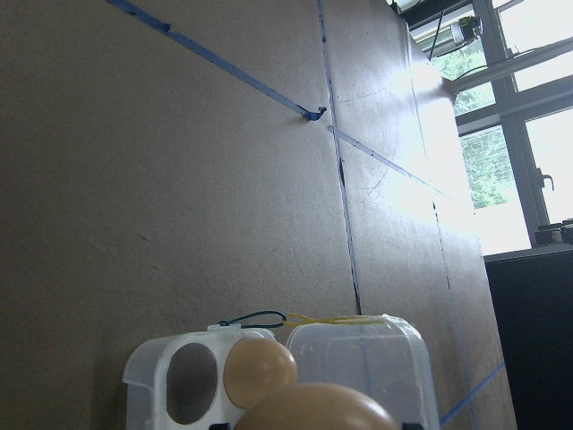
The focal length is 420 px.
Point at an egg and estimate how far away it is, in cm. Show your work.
Position in the image: (260, 365)
Edge pixels: (223, 385), (288, 350)
Size in the image = sqrt((288 - 223)**2 + (385 - 350)**2) = 74 px
Actual size ~ 4.4 cm
Distance = focal length * actual size / size in the image = 420 * 4.4 / 74 = 25.0 cm
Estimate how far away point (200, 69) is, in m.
0.34
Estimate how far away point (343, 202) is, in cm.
51.2
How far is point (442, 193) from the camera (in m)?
0.94
